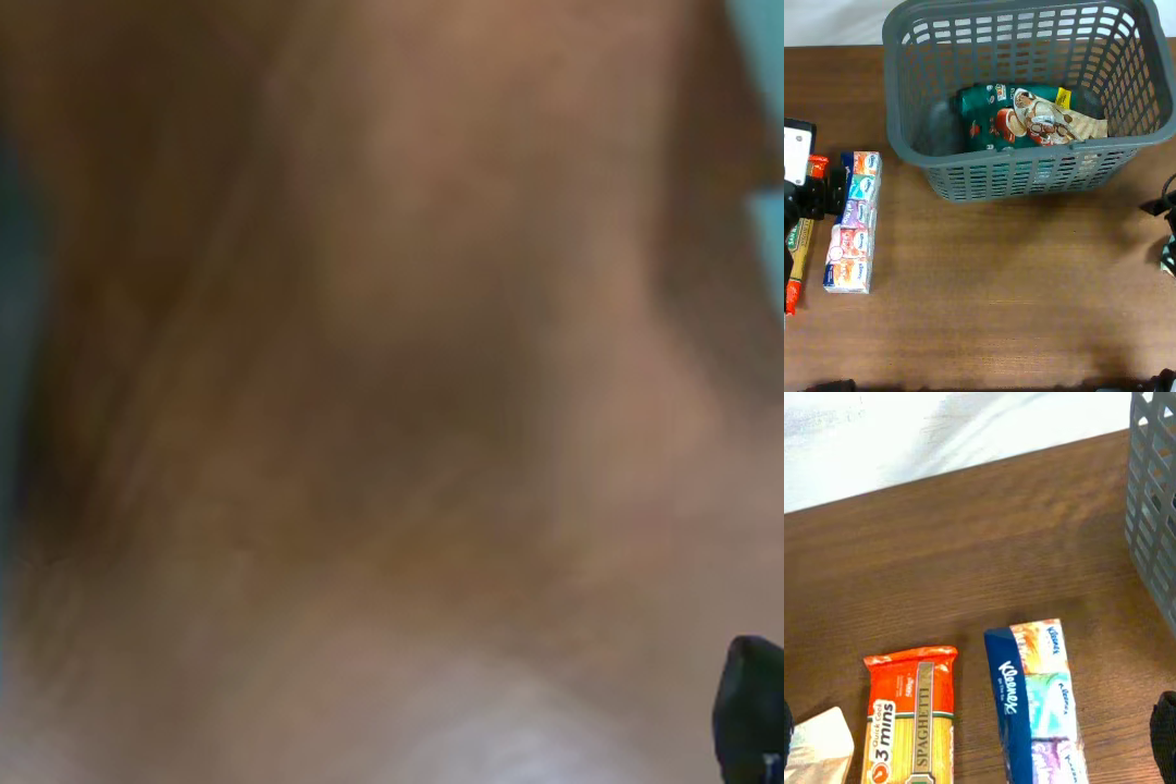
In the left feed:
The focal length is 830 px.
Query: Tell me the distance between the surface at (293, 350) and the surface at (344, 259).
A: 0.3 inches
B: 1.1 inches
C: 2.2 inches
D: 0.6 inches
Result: B
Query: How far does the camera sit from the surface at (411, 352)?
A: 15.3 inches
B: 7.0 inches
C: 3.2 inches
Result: B
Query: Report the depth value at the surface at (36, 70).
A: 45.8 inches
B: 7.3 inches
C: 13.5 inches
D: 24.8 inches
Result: B
